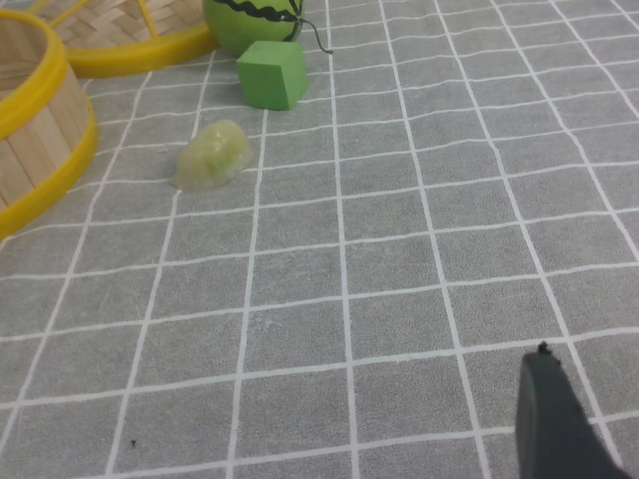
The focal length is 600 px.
**How far is the point at x=559, y=261 from where the picture was taken? Use mm. Number only.**
298

**How far is the point at x=246, y=382 from where the picture was taken? Use mm. Number only.**
270

**How far is the point at x=10, y=194 from where the picture was taken? Use mm. Number only.**
364

